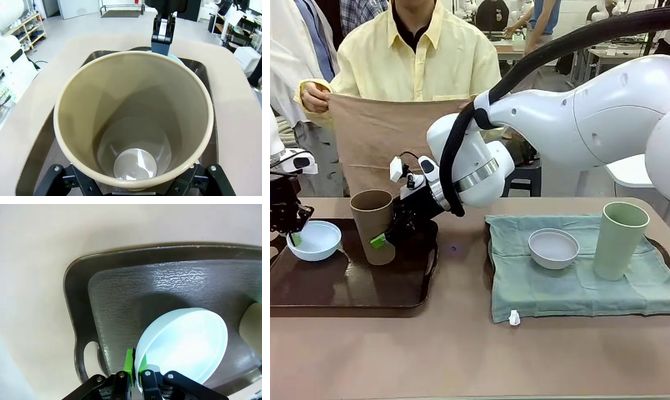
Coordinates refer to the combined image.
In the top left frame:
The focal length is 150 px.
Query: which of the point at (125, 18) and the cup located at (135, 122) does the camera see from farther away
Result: The point at (125, 18)
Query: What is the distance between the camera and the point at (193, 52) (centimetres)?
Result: About 40.1 cm
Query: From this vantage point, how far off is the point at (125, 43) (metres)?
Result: About 0.438 m
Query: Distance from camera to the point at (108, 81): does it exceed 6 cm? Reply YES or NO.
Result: YES
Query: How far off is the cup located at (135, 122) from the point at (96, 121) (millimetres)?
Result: About 43 mm
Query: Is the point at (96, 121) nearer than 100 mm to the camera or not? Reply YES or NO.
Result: NO
